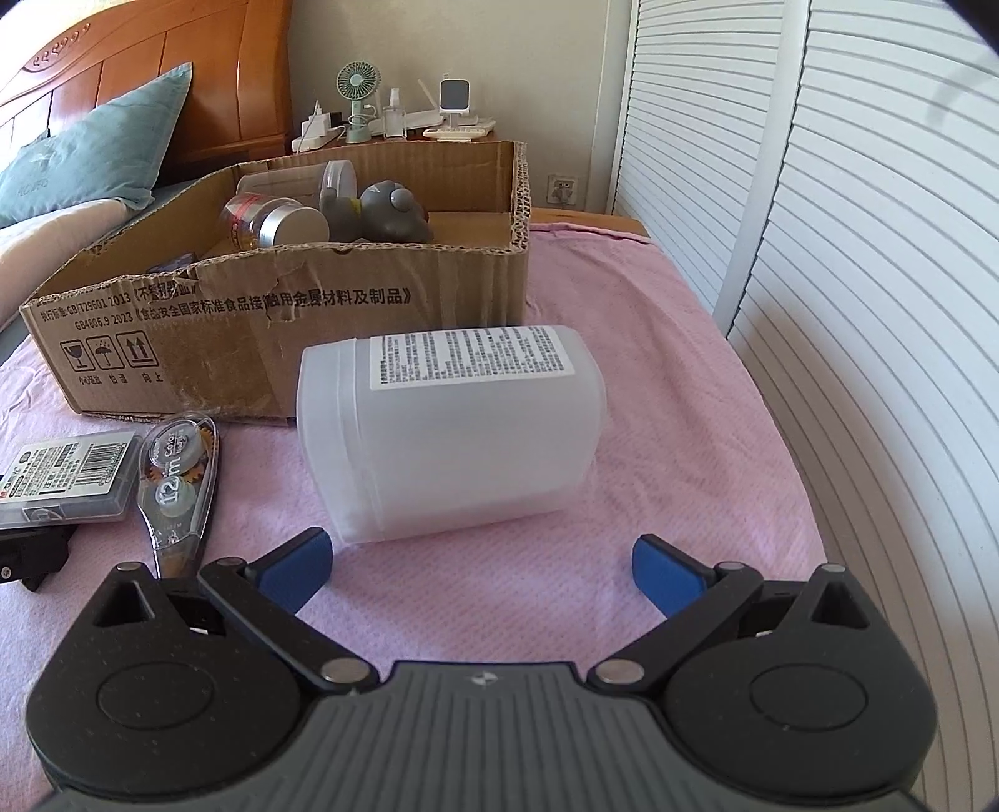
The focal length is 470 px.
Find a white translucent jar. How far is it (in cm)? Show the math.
Position in the image: (450, 438)
Edges: (302, 450), (605, 406)
Size in pixels = √((605 − 302)² + (450 − 406)²) = 306 px
True size ≈ 8.3 cm
Distance = focal length × true size / size in pixels = 470 × 8.3 / 306 = 12.7 cm
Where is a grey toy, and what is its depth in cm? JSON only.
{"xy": [388, 213], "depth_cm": 26.5}
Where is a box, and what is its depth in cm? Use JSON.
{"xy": [281, 338], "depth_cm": 15.6}
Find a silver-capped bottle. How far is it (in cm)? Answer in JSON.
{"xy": [275, 222], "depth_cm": 23.0}
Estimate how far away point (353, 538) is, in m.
0.140
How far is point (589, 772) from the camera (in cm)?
3.9
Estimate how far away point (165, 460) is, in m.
0.162
